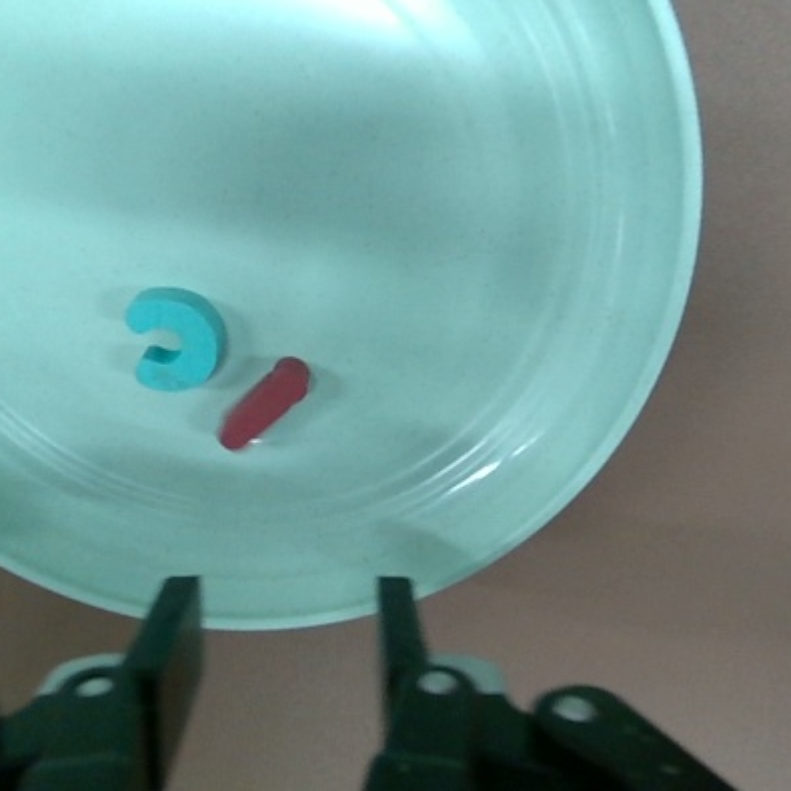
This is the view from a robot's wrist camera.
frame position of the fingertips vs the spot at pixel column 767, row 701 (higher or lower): higher
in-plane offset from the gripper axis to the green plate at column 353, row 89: 1.4 cm right, then 11.2 cm up
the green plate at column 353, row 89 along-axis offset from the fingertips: 0.9 cm
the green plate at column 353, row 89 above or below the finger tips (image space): above
